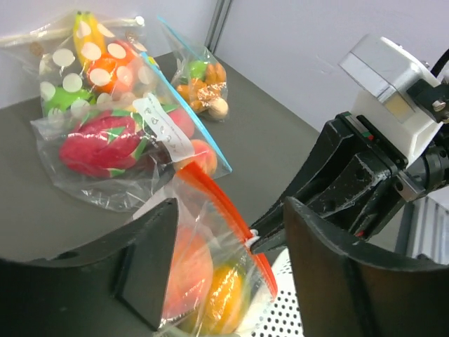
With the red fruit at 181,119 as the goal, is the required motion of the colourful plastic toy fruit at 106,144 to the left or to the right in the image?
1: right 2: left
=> 1
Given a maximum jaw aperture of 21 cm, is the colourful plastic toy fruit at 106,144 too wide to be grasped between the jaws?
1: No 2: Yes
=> 1
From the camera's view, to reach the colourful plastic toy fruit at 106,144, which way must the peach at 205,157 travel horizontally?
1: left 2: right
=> 1
